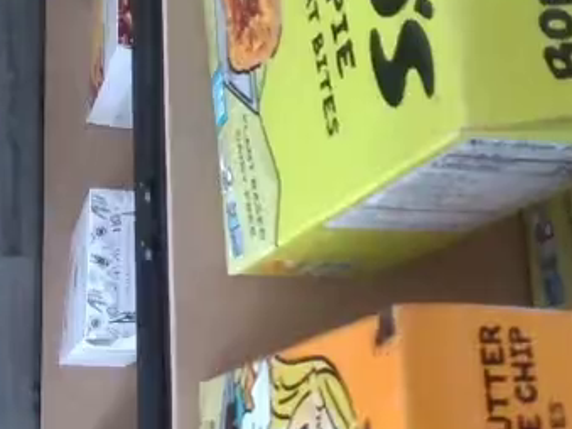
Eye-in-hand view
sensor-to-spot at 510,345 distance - 181 millimetres.
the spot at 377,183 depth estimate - 225 millimetres.
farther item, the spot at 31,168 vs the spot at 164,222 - The spot at 31,168.
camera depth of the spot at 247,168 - 301 millimetres.
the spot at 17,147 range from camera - 1056 millimetres.
